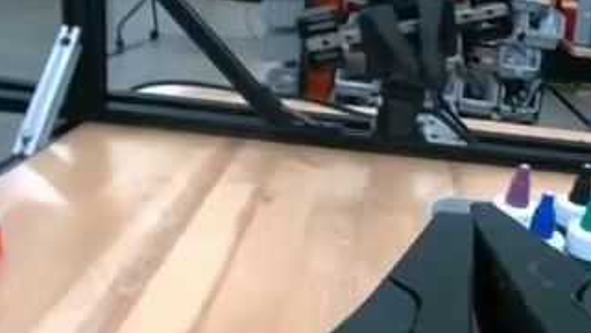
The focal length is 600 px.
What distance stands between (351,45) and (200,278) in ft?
0.736

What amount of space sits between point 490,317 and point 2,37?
4.105 m

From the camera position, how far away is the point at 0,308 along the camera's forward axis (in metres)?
0.410

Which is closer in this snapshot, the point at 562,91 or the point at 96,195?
the point at 96,195

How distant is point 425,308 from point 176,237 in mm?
445

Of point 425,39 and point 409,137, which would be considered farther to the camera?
point 409,137

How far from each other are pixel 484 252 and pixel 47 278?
407 millimetres

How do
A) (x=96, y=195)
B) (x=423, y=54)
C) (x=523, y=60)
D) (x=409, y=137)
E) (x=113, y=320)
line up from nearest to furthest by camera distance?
(x=113, y=320), (x=423, y=54), (x=96, y=195), (x=409, y=137), (x=523, y=60)

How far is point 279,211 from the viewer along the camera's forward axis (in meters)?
0.546

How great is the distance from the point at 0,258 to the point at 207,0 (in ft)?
12.572

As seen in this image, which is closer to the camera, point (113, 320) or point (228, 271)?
point (113, 320)

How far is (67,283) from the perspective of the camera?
0.436 m

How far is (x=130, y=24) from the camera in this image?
487.5 centimetres

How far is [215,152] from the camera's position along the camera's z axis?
670 mm

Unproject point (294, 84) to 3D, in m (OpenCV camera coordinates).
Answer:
(0.006, -0.381, 2.784)

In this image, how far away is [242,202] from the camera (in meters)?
0.562

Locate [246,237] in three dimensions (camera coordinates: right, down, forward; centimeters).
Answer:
(-3.6, 5.6, 50.2)

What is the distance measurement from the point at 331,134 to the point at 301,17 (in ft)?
0.704

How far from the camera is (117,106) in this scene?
2.420ft

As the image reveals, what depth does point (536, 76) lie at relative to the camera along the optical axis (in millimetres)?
2137

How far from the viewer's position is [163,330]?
0.392 m

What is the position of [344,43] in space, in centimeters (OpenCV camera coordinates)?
(4.3, -10.6, 51.1)

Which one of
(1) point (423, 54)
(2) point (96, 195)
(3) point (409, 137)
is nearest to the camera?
(1) point (423, 54)
